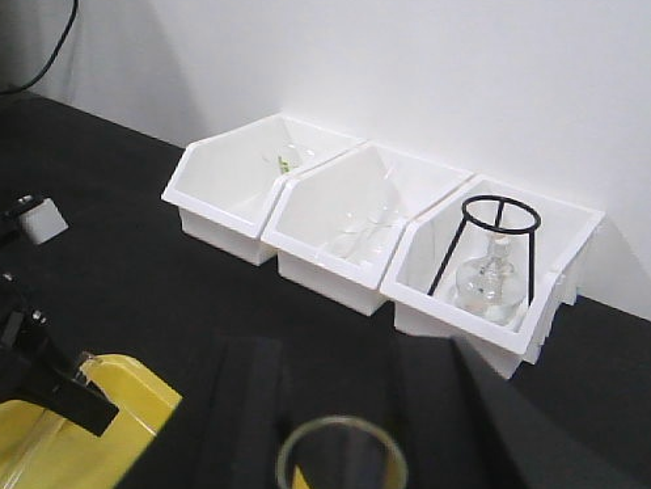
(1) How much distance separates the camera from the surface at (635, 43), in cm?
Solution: 65.7
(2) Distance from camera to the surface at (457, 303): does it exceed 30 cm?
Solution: Yes
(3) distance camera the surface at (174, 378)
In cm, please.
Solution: 61.4
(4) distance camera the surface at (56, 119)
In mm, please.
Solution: 1175
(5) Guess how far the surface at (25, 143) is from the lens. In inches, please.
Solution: 42.1
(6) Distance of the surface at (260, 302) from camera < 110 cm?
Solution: Yes
